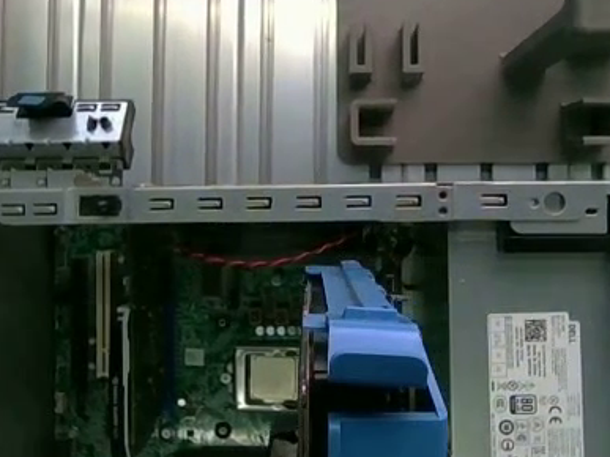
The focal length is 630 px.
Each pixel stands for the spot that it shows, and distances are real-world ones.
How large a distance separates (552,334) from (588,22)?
15.2cm

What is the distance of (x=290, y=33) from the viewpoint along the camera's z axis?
44.6cm

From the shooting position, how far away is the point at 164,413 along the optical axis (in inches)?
17.28

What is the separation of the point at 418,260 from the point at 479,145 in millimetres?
93

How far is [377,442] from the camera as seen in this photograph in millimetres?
109

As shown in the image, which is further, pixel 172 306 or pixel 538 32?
pixel 172 306

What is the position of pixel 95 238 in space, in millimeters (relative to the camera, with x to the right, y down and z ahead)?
(-147, 7, 442)

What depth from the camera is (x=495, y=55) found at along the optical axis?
1.419 feet

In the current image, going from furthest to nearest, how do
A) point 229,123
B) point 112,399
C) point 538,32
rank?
1. point 229,123
2. point 112,399
3. point 538,32

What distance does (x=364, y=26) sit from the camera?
42.1cm

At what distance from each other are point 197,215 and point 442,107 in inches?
8.95

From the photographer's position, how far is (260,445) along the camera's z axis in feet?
1.450

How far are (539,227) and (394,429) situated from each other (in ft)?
0.622

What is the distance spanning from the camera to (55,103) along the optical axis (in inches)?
12.53

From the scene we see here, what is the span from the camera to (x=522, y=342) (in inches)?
11.40

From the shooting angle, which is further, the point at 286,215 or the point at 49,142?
the point at 49,142

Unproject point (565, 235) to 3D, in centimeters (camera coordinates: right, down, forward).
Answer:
(11.8, 0.3, 27.9)

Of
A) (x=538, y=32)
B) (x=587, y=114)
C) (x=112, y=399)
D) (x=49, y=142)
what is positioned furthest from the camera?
(x=587, y=114)

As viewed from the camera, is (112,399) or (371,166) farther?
(371,166)

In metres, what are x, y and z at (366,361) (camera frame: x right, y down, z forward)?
(0.011, 0.023, 0.111)

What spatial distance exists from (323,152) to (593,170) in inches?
7.65

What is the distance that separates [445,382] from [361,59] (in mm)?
228

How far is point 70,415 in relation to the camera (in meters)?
0.448
